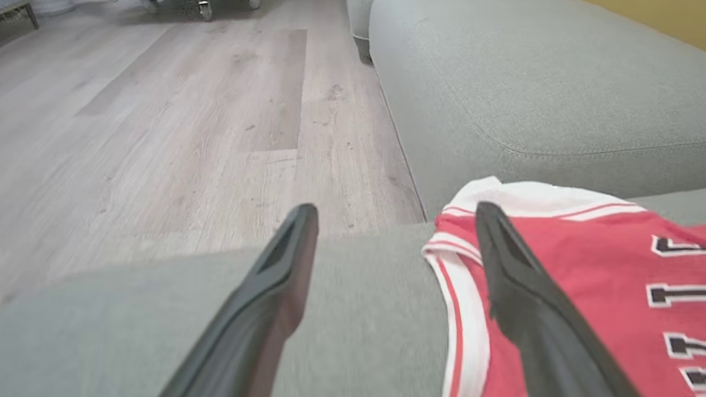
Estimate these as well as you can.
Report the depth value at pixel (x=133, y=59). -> about 69.9 inches
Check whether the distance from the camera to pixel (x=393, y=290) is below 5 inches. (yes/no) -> no
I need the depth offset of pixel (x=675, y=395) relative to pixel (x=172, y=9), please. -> about -91.0 inches
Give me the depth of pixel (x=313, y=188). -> about 38.4 inches
